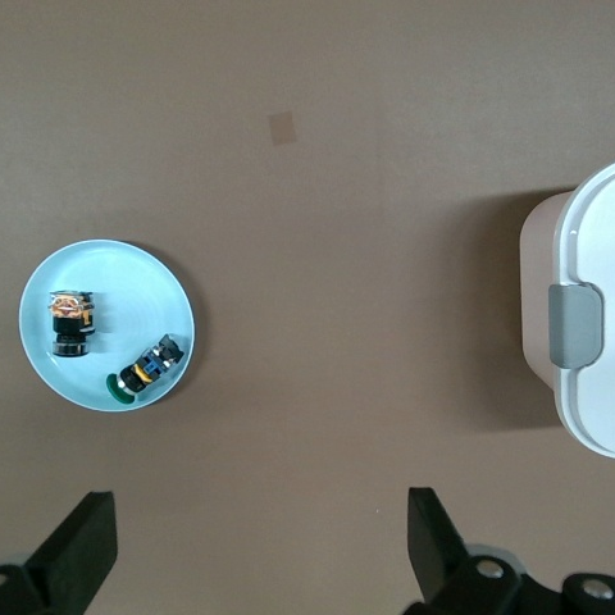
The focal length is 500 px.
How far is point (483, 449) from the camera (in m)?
0.554
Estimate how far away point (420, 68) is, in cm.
48.0
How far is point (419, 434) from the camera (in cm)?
55.3
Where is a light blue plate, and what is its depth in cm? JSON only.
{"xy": [142, 304], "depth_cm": 52.8}
